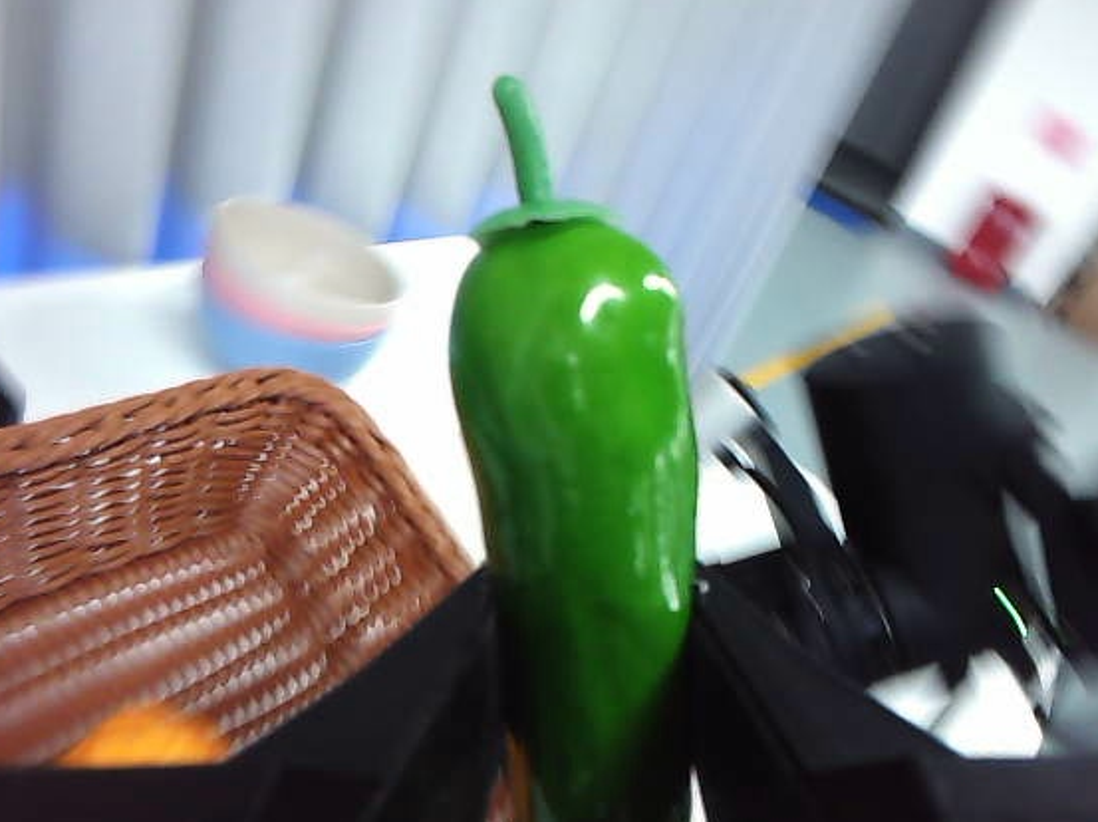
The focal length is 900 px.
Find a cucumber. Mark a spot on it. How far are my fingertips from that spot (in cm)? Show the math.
Where the fingertips would meet: at (592, 588), depth ≈ 13.3 cm
Cucumber: at (572, 525), depth ≈ 9.8 cm
Ahead = object depth - fingertip depth = 9.8 - 13.3 = -3.5 cm
Right of the fingertips ≈ -0.2 cm
Down from the fingertips ≈ -1.4 cm
Distance = √(ahead² + right² + down²) = √((-3.5)² + (-0.2)² + (-1.4)²) = 3.8 cm
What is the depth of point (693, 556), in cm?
10.9
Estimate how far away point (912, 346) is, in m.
0.282
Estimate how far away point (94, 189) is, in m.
0.719
